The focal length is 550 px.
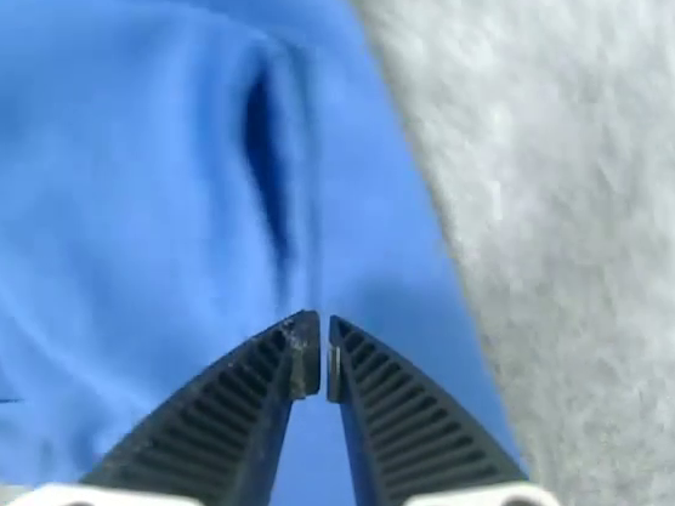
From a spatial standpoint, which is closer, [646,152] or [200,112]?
[200,112]

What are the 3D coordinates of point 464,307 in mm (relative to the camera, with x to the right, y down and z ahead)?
(40, 17, 171)

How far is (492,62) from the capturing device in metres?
0.156

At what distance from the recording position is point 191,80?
0.141 metres

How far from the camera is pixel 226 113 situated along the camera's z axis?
142 millimetres

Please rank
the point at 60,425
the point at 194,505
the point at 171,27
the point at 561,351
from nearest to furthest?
the point at 194,505 < the point at 171,27 < the point at 60,425 < the point at 561,351

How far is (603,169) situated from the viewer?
0.552 ft

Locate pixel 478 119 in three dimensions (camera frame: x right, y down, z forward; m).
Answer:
(0.042, -0.040, 0.160)

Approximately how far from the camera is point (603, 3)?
6.11 inches

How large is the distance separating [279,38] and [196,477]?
11.0 centimetres

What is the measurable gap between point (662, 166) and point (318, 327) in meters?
0.123

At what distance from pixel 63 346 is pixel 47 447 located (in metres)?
0.031

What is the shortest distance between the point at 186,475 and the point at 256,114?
0.305ft

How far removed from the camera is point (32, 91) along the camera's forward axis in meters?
0.141

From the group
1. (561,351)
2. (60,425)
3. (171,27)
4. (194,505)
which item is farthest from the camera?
(561,351)

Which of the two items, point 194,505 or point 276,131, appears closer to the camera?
point 194,505

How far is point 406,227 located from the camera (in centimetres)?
16.3

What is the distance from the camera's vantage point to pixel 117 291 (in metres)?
0.153

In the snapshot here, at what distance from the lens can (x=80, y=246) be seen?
14.9cm

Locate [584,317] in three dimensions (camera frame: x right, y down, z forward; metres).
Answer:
(0.082, 0.021, 0.181)

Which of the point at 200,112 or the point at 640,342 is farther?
the point at 640,342

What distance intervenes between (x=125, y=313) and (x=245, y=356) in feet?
0.186

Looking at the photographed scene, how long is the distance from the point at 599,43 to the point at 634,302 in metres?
0.085
